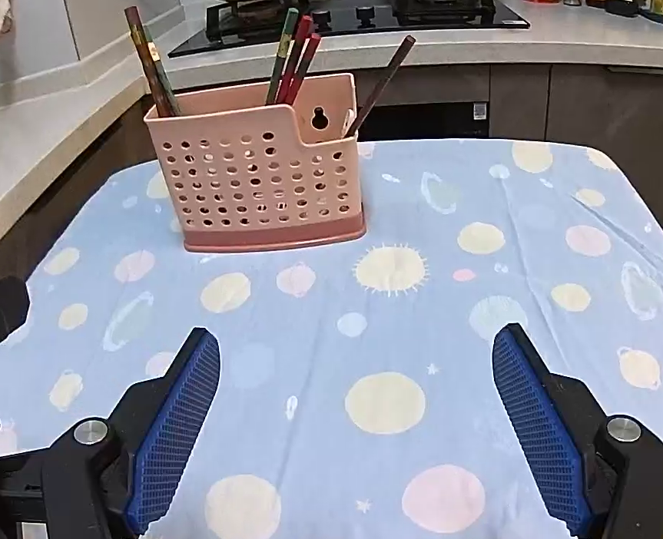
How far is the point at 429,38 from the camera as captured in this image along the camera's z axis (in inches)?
30.63

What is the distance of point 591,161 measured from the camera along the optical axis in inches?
20.05

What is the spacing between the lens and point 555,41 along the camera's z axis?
28.21 inches

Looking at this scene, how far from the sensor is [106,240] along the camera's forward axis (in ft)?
1.643

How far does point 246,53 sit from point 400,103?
31.0cm

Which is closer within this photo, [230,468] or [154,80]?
[230,468]

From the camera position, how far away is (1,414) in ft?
1.065

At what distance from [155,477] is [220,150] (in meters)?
0.348

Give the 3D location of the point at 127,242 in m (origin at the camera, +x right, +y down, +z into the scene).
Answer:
(-0.225, -0.026, 0.492)

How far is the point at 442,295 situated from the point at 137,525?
1.125 ft

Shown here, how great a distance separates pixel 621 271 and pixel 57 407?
49.7 cm

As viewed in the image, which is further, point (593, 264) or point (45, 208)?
point (45, 208)

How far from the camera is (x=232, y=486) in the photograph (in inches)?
11.02

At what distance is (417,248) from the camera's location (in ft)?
1.429

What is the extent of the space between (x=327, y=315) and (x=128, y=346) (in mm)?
172

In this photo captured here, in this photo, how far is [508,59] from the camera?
749mm

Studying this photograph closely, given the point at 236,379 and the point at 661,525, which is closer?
the point at 661,525

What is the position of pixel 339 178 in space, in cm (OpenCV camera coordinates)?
(0.7, -8.1, 41.9)

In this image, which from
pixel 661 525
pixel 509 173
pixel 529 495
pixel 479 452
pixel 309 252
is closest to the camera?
pixel 661 525

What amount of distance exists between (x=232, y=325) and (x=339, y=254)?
0.397ft

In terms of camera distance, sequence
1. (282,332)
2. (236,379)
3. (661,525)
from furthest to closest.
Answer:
1. (282,332)
2. (236,379)
3. (661,525)

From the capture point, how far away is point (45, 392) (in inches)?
13.44

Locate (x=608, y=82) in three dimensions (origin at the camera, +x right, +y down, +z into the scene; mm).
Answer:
(535, -350, 757)
